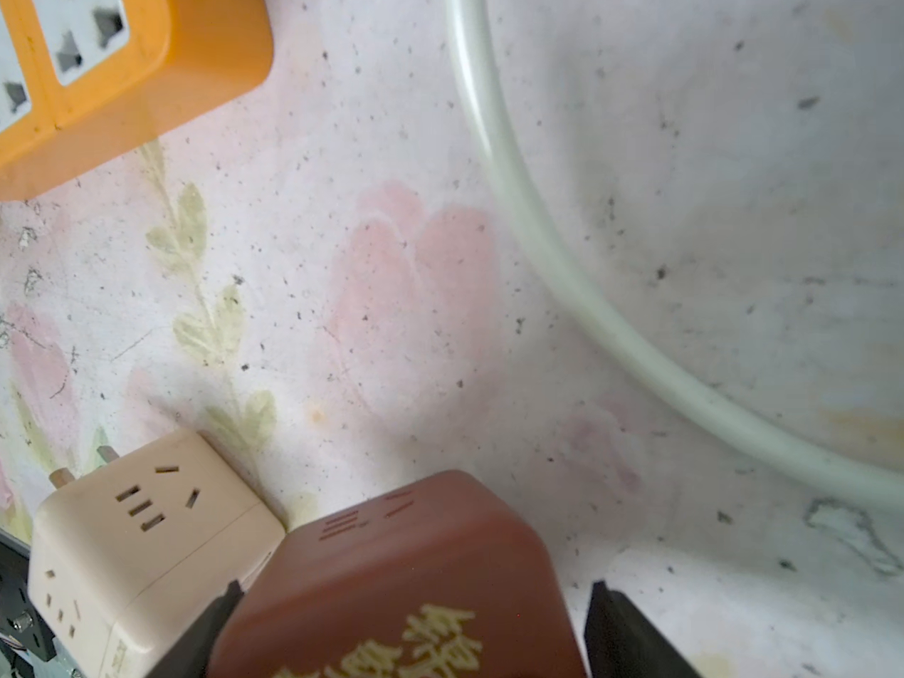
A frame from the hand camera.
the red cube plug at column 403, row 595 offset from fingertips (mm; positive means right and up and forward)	-2, 29, -17
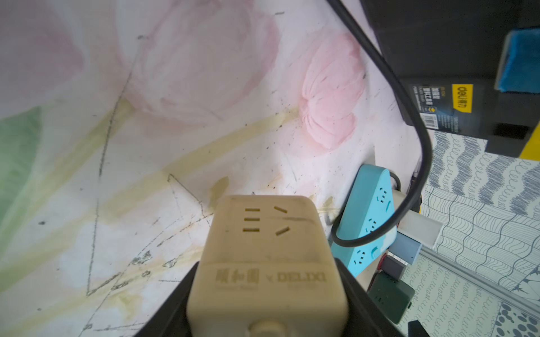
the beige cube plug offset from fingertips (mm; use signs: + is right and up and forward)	1, 24, -11
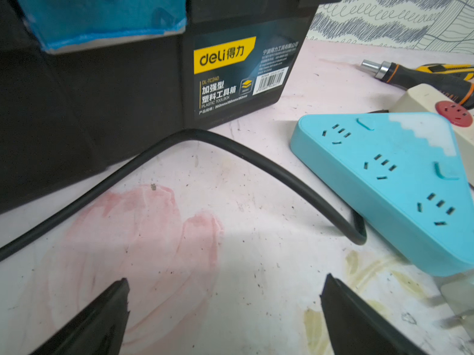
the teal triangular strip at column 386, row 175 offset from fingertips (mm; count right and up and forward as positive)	123, 18, 77
